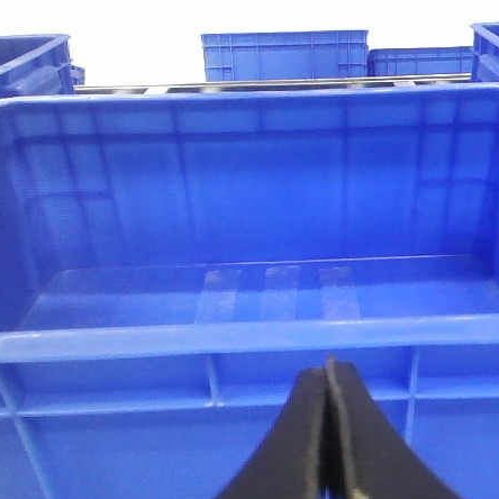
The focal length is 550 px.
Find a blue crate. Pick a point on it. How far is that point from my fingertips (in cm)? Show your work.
Where the fingertips would meet: pixel (328, 407), depth ≈ 11.7 cm
Blue crate: pixel (334, 53), depth ≈ 108.9 cm
Forward = object depth − fingertip depth = 108.9 − 11.7 = 97.2 cm
Right of the fingertips ≈ 1.8 cm
Down from the fingertips ≈ -43.5 cm
Distance = √(forward² + right² + down²) = √(97.2² + 1.8² + (-43.5)²) = 106.5 cm
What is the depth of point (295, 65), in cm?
109.4
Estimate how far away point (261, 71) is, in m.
1.10
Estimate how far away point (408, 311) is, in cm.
43.2
